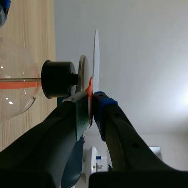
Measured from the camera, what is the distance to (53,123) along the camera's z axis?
81 millimetres

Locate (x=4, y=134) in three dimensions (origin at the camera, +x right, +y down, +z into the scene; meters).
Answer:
(-0.153, 0.070, 0.272)

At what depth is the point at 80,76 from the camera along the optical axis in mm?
148

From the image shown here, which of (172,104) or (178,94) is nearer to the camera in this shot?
(178,94)

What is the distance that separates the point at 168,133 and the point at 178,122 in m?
0.47

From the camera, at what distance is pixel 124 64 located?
1.25m

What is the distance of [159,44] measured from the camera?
106.5 cm

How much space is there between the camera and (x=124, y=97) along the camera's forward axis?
5.432 feet

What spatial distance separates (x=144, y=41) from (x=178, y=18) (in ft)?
0.80

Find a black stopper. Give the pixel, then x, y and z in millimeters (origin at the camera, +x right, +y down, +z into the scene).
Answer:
(57, 78), at (-34, -15, 148)

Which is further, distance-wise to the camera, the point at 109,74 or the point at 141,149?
the point at 109,74

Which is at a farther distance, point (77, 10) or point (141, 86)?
point (141, 86)

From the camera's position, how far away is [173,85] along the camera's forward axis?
1455 millimetres

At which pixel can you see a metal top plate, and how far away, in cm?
[82, 73], 14.7 cm

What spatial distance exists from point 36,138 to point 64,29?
1033 mm

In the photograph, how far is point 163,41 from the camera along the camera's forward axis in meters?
1.04

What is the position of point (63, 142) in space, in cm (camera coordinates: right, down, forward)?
(-1.7, 2.7, 8.5)

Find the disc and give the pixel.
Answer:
[96, 58]

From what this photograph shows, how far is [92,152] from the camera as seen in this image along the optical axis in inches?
88.30

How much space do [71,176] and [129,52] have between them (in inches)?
35.78
